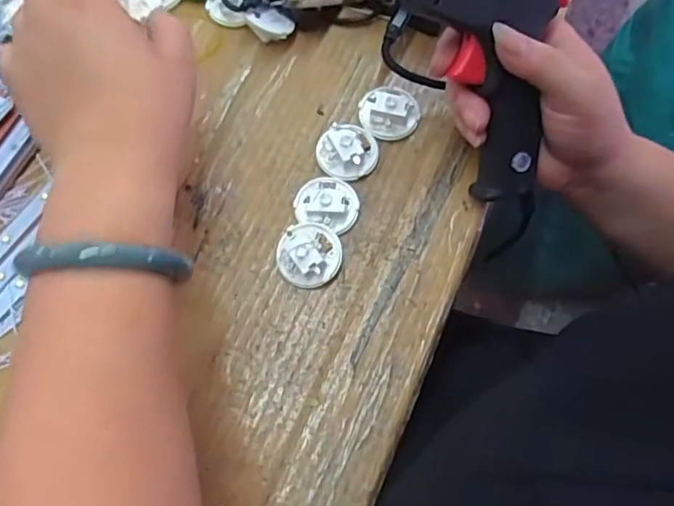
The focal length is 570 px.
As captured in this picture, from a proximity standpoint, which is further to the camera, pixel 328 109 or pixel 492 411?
pixel 328 109

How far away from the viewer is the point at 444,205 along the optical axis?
35.6 centimetres

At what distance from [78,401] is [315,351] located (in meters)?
0.14

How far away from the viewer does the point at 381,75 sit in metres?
0.39

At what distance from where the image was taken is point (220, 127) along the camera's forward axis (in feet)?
1.23

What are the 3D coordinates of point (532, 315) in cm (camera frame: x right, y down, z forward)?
(38.2, 12.2, 112.6)

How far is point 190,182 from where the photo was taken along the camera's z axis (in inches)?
14.23

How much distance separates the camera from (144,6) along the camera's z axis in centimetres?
32.1

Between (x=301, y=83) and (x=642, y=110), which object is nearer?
(x=301, y=83)

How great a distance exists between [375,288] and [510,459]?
0.455ft

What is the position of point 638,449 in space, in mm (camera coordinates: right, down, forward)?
(105, 69, 201)

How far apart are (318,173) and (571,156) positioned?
0.490 ft

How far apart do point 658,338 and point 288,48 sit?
11.49 inches

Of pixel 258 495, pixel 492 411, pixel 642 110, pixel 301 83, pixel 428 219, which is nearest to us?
pixel 492 411

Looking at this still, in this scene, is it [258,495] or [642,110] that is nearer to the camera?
[258,495]

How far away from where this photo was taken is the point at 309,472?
30.4 centimetres

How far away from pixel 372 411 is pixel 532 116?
0.18 m

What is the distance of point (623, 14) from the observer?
144.9cm

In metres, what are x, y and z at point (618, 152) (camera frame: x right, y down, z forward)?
(0.159, -0.057, 0.325)

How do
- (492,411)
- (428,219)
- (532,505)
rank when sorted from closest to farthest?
(532,505), (492,411), (428,219)

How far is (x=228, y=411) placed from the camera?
315 mm

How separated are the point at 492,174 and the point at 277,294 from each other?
5.69 inches

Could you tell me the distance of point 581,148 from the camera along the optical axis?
1.039 feet
